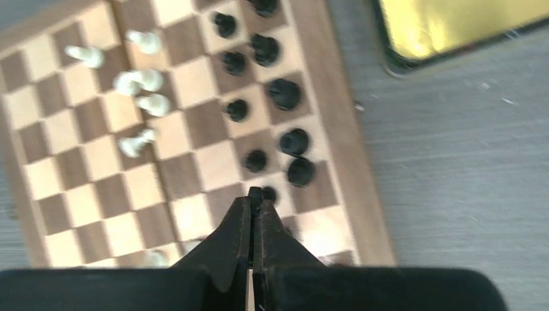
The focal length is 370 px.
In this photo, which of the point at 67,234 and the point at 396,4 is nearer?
the point at 396,4

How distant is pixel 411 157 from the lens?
0.26 meters

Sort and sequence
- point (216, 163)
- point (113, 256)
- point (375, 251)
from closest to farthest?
point (375, 251) < point (216, 163) < point (113, 256)

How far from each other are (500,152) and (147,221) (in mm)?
249

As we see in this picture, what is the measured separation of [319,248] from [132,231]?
0.463 feet

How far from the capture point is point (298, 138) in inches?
9.36

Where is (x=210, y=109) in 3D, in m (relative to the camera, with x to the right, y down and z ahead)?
(-0.045, -0.032, 0.259)

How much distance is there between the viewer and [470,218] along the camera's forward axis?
249mm

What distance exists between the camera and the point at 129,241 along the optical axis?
0.28 m

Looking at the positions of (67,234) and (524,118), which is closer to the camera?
(524,118)

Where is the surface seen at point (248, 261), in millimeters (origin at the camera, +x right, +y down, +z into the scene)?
(-6, 24, 84)

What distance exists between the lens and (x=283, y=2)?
245mm

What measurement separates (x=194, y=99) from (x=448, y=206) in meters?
0.19

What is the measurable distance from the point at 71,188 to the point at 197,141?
11.7 centimetres

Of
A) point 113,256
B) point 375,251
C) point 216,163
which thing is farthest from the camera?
point 113,256

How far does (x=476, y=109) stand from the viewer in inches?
9.67

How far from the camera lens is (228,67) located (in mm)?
251

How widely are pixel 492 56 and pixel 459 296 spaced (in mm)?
256

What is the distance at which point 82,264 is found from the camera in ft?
0.94

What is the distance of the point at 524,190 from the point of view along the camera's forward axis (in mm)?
241

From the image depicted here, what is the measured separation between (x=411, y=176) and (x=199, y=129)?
0.15 meters

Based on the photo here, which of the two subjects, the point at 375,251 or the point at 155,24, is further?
the point at 155,24

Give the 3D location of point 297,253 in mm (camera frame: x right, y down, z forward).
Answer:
(5, 23, 88)
